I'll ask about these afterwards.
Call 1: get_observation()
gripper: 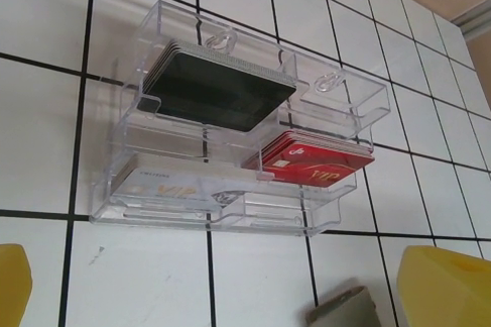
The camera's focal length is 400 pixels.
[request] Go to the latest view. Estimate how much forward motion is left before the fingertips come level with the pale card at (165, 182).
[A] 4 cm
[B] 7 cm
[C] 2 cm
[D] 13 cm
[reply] D
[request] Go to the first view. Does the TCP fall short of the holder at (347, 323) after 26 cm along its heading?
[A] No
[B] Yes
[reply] A
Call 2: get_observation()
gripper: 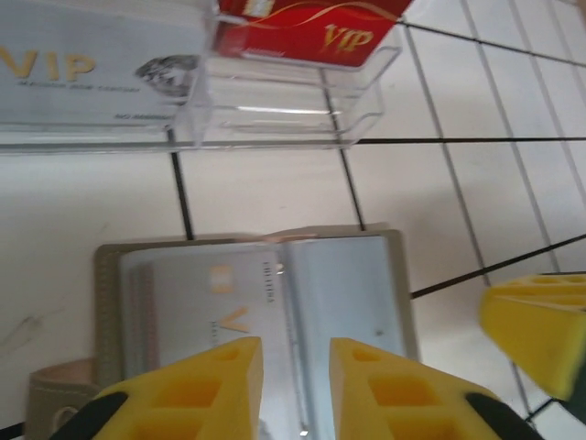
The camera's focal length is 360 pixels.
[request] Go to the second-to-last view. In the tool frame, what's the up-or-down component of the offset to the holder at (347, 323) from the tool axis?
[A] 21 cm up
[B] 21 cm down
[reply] B
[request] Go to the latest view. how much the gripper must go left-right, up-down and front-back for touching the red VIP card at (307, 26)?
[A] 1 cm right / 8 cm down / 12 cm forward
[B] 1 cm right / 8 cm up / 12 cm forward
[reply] B
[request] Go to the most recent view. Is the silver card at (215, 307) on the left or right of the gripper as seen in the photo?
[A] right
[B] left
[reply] B
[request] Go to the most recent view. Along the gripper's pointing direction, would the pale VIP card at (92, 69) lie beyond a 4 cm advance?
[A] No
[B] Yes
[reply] B
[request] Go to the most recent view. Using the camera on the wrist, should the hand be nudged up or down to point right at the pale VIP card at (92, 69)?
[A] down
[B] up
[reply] B
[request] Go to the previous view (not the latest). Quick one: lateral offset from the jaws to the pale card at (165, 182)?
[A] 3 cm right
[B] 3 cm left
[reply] B
